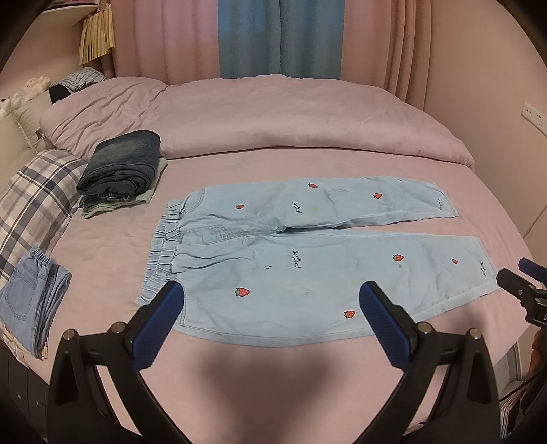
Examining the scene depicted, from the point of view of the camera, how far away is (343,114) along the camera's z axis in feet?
1.911

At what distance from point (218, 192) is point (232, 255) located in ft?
0.505

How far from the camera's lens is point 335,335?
0.233 metres

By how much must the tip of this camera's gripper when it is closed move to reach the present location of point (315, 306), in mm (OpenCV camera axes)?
(57, 73, 130)

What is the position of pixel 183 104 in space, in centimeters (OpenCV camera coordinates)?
(-38.2, -51.9, 74.2)

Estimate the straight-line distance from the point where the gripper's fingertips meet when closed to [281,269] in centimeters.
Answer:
17.4

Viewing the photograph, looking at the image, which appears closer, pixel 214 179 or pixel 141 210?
pixel 141 210

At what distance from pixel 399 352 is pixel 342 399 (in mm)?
195

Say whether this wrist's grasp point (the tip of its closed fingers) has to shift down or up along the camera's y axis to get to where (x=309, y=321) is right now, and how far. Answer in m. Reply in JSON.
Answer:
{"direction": "down", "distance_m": 0.090}

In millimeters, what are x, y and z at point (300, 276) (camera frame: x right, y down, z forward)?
(39, 72, 287)

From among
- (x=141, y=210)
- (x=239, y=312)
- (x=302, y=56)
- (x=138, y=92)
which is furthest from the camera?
(x=302, y=56)

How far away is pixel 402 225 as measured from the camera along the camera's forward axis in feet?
1.210

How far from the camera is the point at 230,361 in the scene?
214 mm

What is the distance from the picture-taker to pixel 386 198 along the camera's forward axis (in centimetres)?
40.9

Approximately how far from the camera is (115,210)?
0.405m

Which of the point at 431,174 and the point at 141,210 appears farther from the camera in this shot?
the point at 431,174

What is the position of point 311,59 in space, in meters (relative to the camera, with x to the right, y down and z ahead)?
(0.230, -0.967, 0.943)

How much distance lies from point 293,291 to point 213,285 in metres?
0.115

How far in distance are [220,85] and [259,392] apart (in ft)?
3.717

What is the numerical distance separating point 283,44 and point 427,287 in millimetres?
1291

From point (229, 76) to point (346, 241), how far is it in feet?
3.928

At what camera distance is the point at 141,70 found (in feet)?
2.807

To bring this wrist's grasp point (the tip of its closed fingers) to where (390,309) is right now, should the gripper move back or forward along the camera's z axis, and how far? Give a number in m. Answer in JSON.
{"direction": "back", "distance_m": 0.053}

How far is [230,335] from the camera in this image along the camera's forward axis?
0.238 m

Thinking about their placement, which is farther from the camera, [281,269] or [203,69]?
[203,69]

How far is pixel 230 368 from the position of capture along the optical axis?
20.7cm

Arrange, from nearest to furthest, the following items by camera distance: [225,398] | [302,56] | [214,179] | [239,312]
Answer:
1. [225,398]
2. [239,312]
3. [214,179]
4. [302,56]
